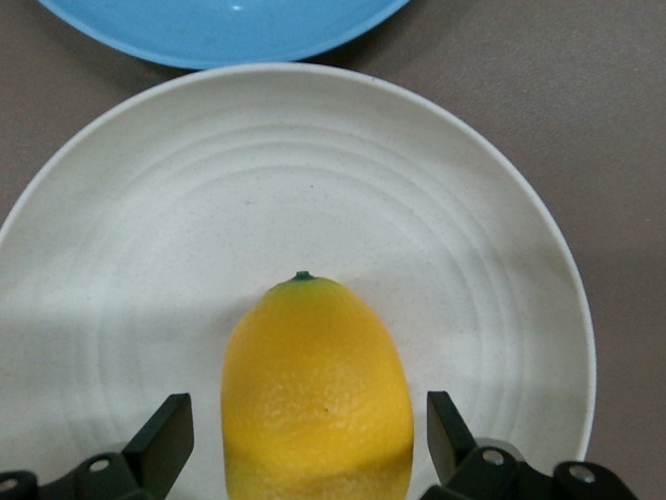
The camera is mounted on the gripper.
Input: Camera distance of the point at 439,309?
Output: 159 mm
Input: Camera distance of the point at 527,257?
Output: 144 mm
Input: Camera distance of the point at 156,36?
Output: 150 mm
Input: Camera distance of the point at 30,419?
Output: 156 mm
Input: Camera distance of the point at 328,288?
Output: 135 mm
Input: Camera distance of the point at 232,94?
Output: 141 mm
